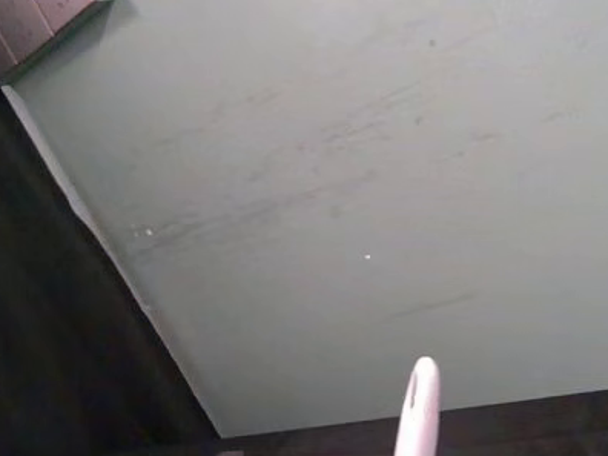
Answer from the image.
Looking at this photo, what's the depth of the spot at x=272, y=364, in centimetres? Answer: 93.1 centimetres
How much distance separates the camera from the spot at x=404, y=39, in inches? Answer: 26.3 inches
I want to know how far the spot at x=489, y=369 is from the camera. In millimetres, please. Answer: 783 millimetres
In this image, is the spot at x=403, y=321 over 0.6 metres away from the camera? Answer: yep
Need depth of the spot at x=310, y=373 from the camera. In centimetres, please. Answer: 90.8 centimetres
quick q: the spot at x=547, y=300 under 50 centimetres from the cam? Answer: nope
